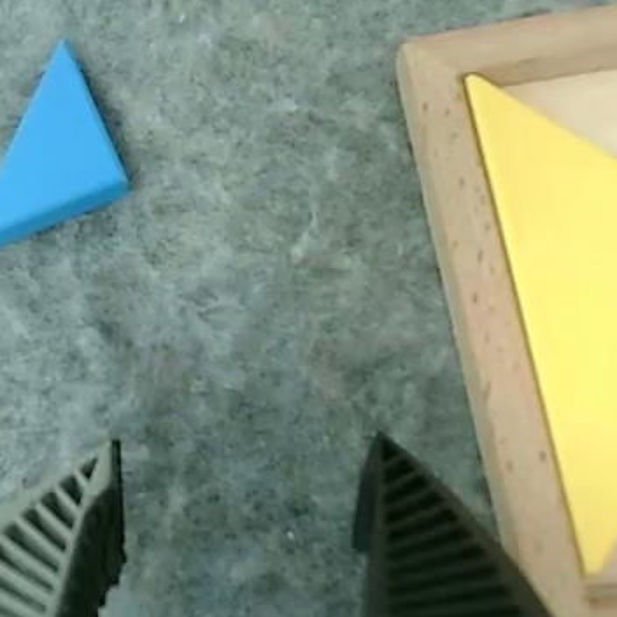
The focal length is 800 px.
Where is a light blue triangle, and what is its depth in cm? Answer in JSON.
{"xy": [48, 158], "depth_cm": 15.3}
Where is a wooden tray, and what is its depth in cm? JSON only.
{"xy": [454, 226], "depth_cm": 14.4}
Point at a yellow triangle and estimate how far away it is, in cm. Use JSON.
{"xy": [614, 295], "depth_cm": 13.9}
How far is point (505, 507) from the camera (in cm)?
13.6
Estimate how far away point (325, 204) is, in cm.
15.2
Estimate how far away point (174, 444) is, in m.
0.146
